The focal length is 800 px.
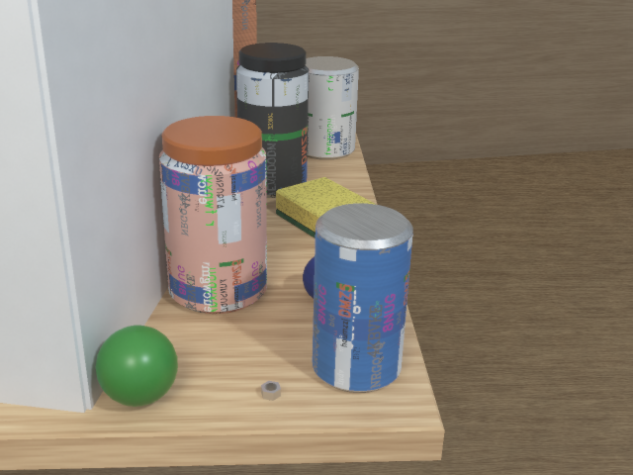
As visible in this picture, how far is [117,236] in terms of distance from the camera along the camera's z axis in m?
0.564

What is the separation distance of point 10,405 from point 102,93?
8.76 inches

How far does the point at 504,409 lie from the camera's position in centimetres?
203.4

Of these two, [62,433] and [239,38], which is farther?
[239,38]

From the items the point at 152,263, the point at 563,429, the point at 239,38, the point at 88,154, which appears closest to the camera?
the point at 88,154

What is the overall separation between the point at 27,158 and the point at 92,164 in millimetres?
56

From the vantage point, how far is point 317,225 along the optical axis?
53.8 centimetres

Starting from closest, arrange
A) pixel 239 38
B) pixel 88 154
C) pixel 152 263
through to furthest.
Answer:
pixel 88 154
pixel 152 263
pixel 239 38

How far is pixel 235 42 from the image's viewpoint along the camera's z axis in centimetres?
90.6

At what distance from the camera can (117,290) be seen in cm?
57.3

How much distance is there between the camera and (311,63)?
0.945 metres

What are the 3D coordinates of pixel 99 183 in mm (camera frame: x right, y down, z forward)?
(-143, -35, 525)

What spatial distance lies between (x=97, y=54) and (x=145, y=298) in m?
0.211

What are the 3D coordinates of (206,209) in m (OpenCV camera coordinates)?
(-0.084, -0.021, 0.607)

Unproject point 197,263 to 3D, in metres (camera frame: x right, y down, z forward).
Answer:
(-0.094, 0.021, 0.630)

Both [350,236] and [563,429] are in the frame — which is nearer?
[350,236]

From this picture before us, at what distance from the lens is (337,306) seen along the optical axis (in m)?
0.536

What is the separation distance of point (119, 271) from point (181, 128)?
0.127 meters

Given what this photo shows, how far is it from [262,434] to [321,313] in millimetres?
91

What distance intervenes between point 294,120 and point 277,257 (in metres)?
0.164

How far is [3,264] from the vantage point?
49.7cm

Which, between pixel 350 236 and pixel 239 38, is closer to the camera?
pixel 350 236

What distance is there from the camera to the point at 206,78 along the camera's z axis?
753mm
